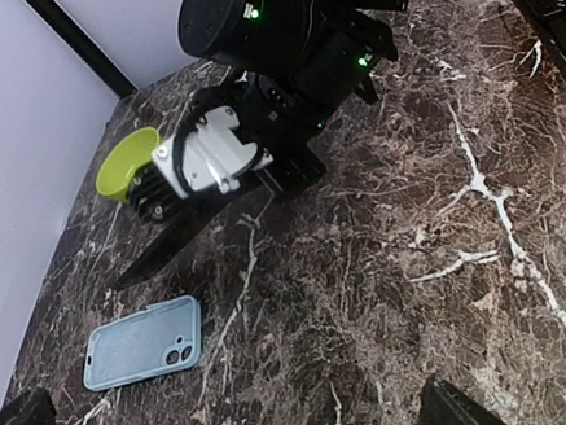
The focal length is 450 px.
Query: Compare the depth of pixel (25, 144) and pixel (127, 33). Which is farther?
Result: Pixel (127, 33).
Query: How much is the distance from pixel (127, 33) to pixel (202, 152)? [m] A rough figure will do.
Result: 0.65 metres.
Query: I'd like the distance from the camera to pixel (346, 226). [m] A rough figure will do.
Result: 0.39 metres.
Query: how far past pixel (202, 152) is pixel (172, 104), depth-wise
[m] A rough figure will do.
Result: 0.42 metres.
Query: the depth at pixel (60, 161)? [m] A rough figure will do.
Result: 0.71 metres.
Query: Need depth of pixel (553, 344) from the camera. [m] A rough figure will do.
Result: 0.25 metres.
